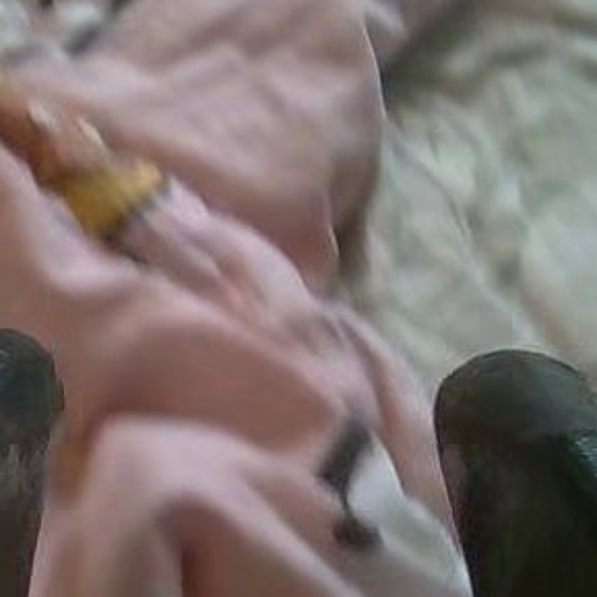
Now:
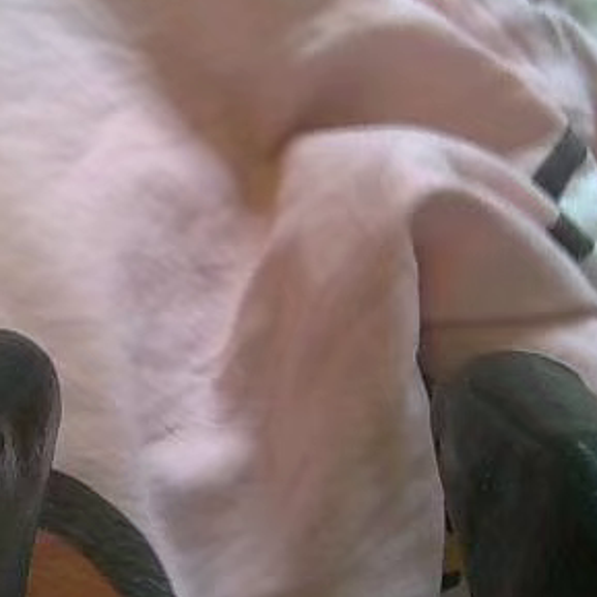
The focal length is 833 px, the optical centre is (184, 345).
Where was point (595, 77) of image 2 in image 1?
[374, 365]
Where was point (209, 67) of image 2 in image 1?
hidden
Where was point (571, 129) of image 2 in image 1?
[352, 416]
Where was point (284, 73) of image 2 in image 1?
[80, 371]
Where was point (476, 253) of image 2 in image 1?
[250, 542]
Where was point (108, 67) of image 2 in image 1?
out of view
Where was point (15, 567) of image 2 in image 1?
on the gripper
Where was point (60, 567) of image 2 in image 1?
out of view
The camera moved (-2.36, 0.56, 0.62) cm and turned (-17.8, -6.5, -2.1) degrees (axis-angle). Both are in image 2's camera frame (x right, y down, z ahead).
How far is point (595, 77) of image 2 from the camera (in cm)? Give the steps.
Match in image 1: (374, 365)
Lens distortion: too large to triangulate
Depth: about 19.9 cm
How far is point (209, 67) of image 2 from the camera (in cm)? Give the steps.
Match in image 1: hidden, so can't triangulate
Depth: about 18.7 cm
